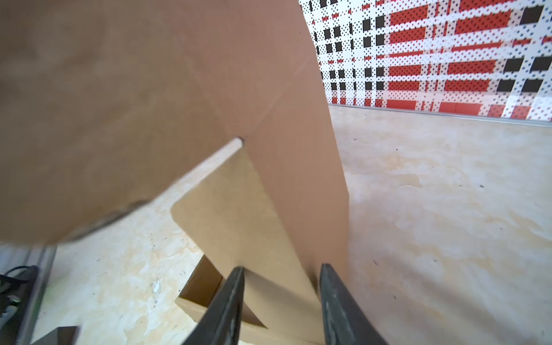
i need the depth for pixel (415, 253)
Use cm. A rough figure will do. 21 cm, roughly.
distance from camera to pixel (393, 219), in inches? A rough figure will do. Roughly 10 in.
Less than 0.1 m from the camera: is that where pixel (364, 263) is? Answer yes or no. No.
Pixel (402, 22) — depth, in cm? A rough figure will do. About 39 cm.
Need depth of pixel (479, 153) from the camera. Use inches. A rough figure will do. 11 in from the camera.
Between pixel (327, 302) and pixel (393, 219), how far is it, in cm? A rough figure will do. 21 cm or so.
